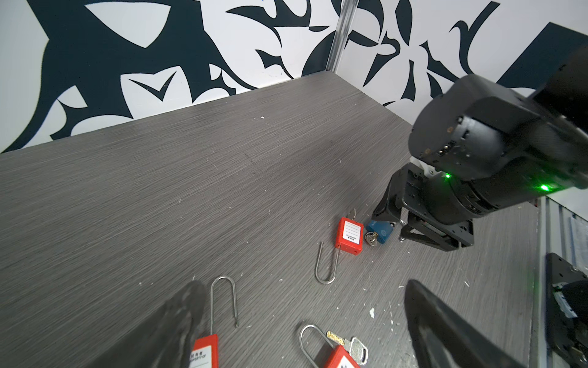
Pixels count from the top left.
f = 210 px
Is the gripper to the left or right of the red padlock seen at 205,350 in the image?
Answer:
right
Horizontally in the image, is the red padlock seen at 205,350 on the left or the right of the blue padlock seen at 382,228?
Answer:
left
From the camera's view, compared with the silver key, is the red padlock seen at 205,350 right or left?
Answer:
left
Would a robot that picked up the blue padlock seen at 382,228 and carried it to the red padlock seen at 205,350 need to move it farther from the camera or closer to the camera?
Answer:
closer
